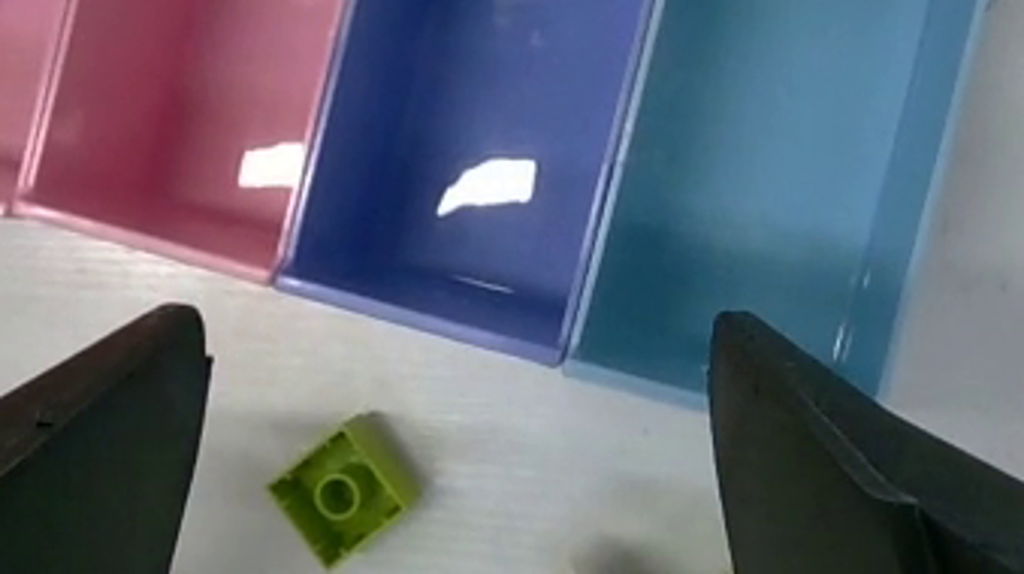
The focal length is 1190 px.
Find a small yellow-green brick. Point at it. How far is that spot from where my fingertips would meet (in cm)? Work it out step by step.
Where the fingertips would meet: pixel (451, 337), depth ≈ 14.9 cm
Small yellow-green brick: pixel (345, 484), depth ≈ 35.4 cm
Forward = object depth - fingertip depth = 35.4 - 14.9 = 20.5 cm
Right of the fingertips ≈ -4.0 cm
Down from the fingertips ≈ 7.0 cm
Straight-line distance = √(forward² + right² + down²) = √(20.5² + (-4.0)² + 7.0²) = 22.0 cm
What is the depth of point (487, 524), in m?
0.359
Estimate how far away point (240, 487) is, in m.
0.373
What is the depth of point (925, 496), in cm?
8.7
